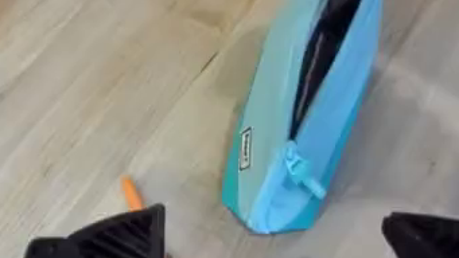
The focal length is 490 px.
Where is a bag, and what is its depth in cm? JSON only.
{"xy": [304, 155], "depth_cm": 33.9}
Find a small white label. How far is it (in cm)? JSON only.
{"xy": [246, 132], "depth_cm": 37.5}
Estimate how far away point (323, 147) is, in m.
0.365
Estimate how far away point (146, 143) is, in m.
0.432
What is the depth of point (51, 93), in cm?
45.3
